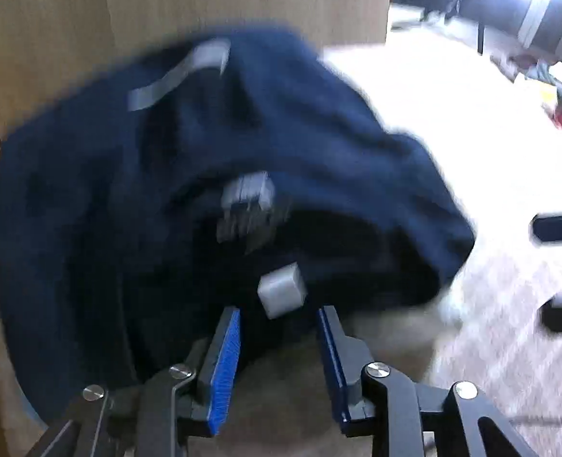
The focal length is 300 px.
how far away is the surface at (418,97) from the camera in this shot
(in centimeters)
Relative to the camera, the surface at (418,97) sits at a depth of 26.9 centimeters.
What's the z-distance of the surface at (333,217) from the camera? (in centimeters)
The distance between the lens and the surface at (333,217) is 11.2 centimeters.
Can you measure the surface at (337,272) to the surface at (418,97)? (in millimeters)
Straight-line distance, the surface at (337,272) to the surface at (418,97): 254 millimeters.
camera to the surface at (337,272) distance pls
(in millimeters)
The distance between the lens and the surface at (337,272) is 113 millimeters.
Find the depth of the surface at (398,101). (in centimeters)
The camera sees the surface at (398,101) at a depth of 26.1 centimeters.
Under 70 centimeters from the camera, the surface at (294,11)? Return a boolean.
true
